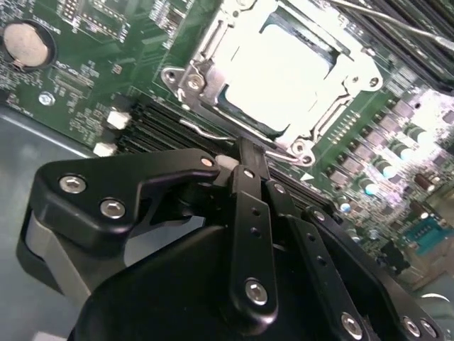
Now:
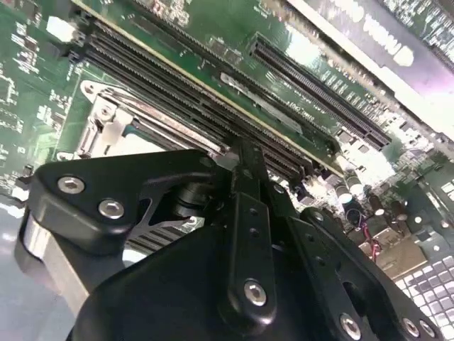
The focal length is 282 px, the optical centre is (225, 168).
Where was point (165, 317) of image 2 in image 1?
on the gripper
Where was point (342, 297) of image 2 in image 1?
on the gripper
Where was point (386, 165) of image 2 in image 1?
out of view
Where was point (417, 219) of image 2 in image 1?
out of view
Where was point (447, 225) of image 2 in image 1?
out of view
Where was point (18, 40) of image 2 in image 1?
out of view
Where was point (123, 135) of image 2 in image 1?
[261, 28]
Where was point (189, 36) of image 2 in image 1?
out of view
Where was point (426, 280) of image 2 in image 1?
out of view
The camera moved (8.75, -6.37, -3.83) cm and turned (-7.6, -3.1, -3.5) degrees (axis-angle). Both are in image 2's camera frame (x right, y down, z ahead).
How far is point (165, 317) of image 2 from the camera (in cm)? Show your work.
Match in image 1: it moves with the camera, so can't triangulate
Depth by eye ≈ 5.6 cm
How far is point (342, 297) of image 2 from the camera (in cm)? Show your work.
Match in image 1: it moves with the camera, so can't triangulate
Depth by eye ≈ 7.2 cm
